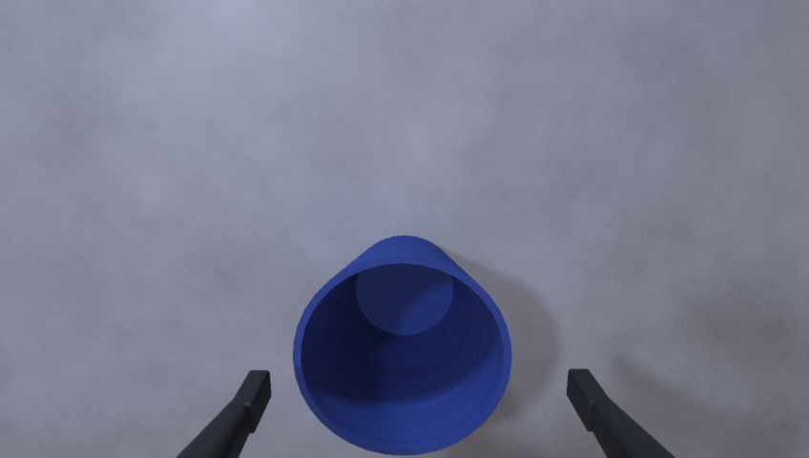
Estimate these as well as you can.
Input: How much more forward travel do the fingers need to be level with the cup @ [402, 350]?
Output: 8.1 centimetres
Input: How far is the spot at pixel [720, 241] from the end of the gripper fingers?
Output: 19.0 centimetres
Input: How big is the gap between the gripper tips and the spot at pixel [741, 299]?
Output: 20.2 centimetres
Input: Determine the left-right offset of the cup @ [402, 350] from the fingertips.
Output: 0.6 centimetres to the left
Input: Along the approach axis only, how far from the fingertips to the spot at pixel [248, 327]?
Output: 9.9 centimetres
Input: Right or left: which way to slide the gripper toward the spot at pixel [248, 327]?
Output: left
